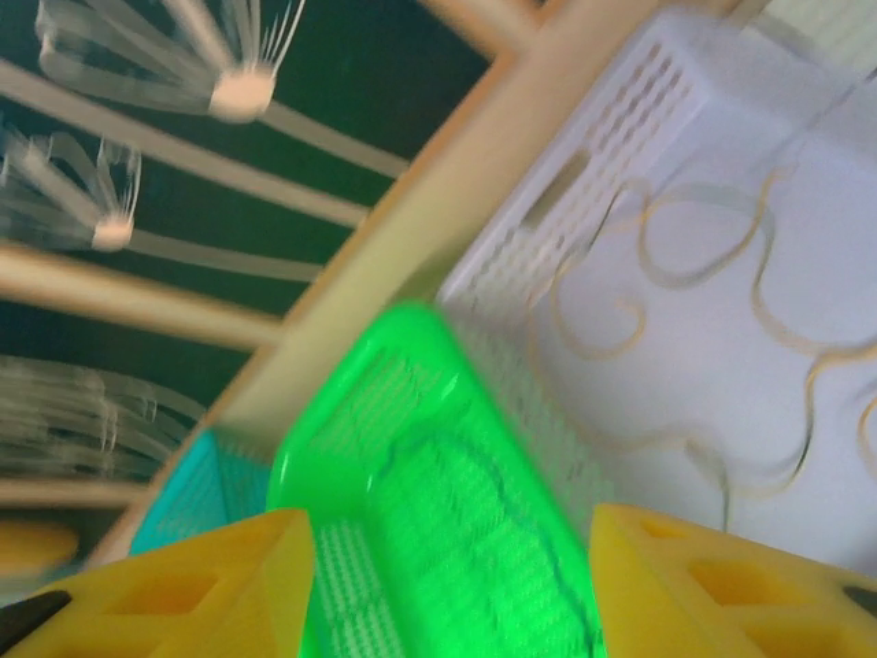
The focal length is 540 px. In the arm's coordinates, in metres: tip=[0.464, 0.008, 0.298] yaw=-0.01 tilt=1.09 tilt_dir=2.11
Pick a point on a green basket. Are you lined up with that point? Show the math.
Green basket: pixel (448, 551)
Spot straight below the gripper: (841, 544)
Offset right in the picture ≈ -0.278 m
Offset up in the picture ≈ 0.002 m
Picture right, in the arm's axes = (cos(yaw), sin(yaw)) = (cos(-0.01), sin(-0.01)) = (1.000, -0.010)
Picture up, in the arm's axes = (-sin(yaw), cos(yaw)) = (0.010, 1.000)
Move = offset right · picture right + offset up · picture up = -0.278 · (1.000, -0.010) + 0.002 · (0.010, 1.000) = (-0.278, 0.005) m
Target = tip + move = (0.464, 0.008) + (-0.278, 0.005) = (0.186, 0.013) m
Length of the move = √((-0.278)² + 0.005²) = 0.278 m
Lined up (within 0.02 m)? 0.278 ≥ 0.02, so no
